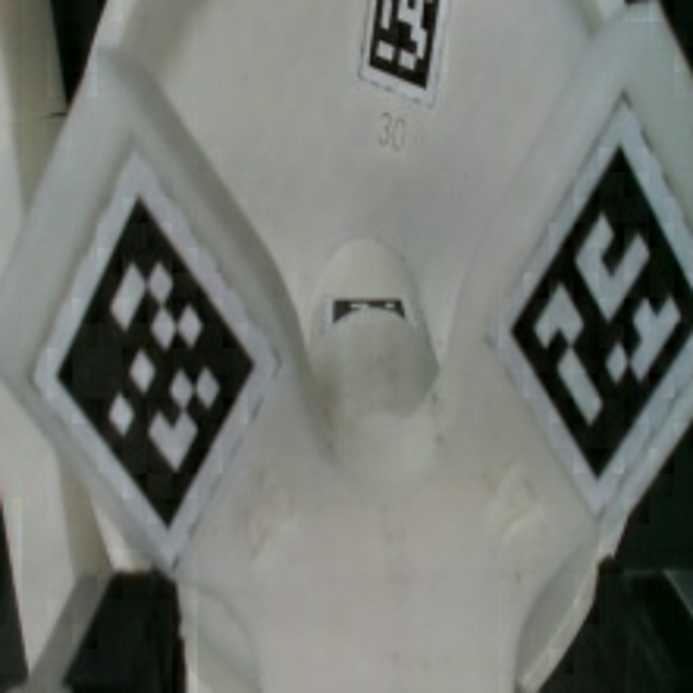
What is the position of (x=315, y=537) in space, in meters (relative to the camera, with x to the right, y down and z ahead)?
(-0.005, 0.016, 0.073)

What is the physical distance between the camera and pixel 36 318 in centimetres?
7.3

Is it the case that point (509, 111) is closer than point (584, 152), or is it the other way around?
point (584, 152)

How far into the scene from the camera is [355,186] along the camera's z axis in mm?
173

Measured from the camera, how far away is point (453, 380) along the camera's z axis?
71mm

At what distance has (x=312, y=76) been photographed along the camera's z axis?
0.167m

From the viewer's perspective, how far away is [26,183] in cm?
15.4

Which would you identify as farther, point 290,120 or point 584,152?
point 290,120

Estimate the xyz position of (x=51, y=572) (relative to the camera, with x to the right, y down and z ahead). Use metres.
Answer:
(-0.103, 0.044, 0.175)

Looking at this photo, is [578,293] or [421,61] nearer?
[578,293]

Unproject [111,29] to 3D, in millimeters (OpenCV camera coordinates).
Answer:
(-74, -56, 158)

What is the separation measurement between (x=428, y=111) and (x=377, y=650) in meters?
0.120

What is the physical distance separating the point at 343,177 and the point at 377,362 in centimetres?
7.3

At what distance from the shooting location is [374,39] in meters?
0.165

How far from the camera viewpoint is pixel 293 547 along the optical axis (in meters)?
0.073

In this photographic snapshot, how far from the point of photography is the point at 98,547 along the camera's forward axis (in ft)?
0.616

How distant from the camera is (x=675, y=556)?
0.200 meters

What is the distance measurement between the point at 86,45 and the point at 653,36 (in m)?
0.165

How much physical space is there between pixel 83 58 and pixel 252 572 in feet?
0.448

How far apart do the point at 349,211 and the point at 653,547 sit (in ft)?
0.476

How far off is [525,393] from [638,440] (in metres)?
0.017
